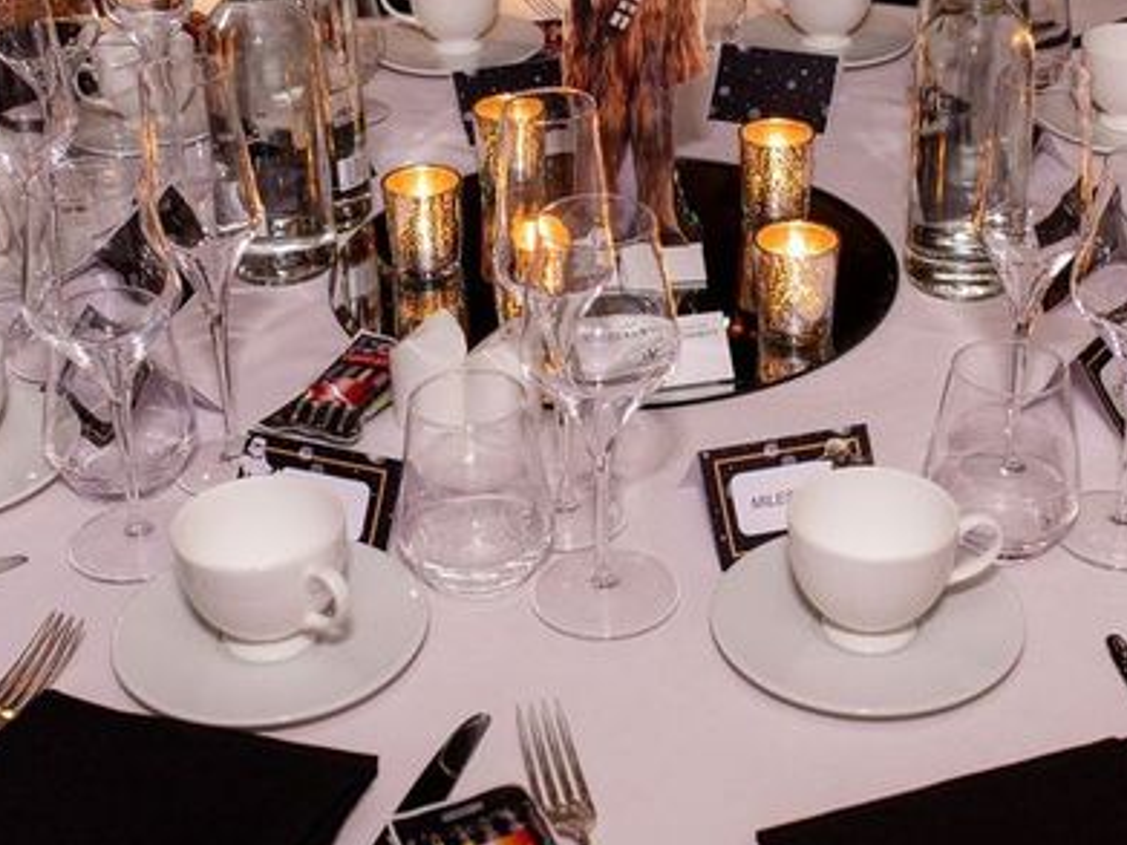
What's the actual width across the wine glass at (598, 387)? Reply in plain English.
In reality, the wine glass at (598, 387) is 0.07 m wide.

How long is the wine glass at (598, 387) at its longest point? Reply in plain English.
The real-world length of the wine glass at (598, 387) comes to approximately 0.22 m.

Depth to the chewbacca figurine at (635, 15), please. Reply in plain English.
The chewbacca figurine at (635, 15) is at a depth of 1.41 m.

How far does the black napkin on table edge at (122, 843) lie from the point of view of this shot? Reply in plain English.
From the viewpoint of this photo, the black napkin on table edge at (122, 843) is 0.96 m away.

Find the distance between the clear glass bottle at (969, 93) and the camera. Reply in plain English.
The z-distance from the camera to the clear glass bottle at (969, 93) is 1.41 m.

